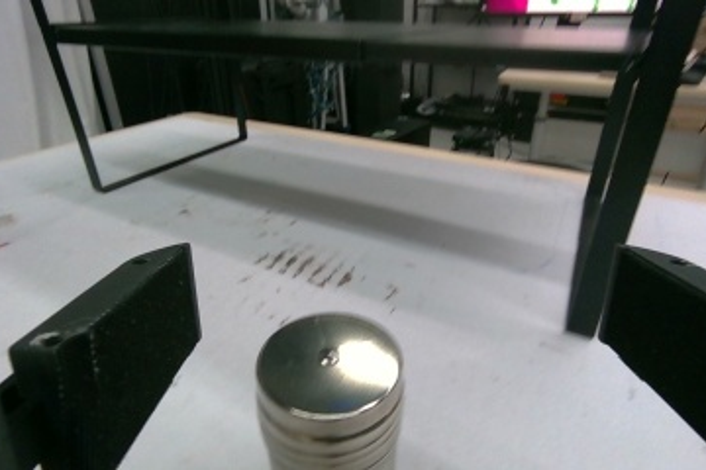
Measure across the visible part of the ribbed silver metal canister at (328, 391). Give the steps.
Actual size ≈ 3.7 cm
Edges: (259, 391), (401, 391)
Apparent size = 401 - 259 = 142 px
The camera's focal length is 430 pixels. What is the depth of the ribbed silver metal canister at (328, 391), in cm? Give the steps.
Depth = focal length × actual size / apparent size = 430 × 3.7 / 142 = 11.2 cm
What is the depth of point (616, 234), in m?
0.203
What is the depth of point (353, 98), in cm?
251.6
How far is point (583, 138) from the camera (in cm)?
161.6
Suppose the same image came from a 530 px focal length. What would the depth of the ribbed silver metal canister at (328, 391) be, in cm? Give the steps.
Depth = focal length × actual size / apparent size = 530 × 3.7 / 142 = 13.8 cm
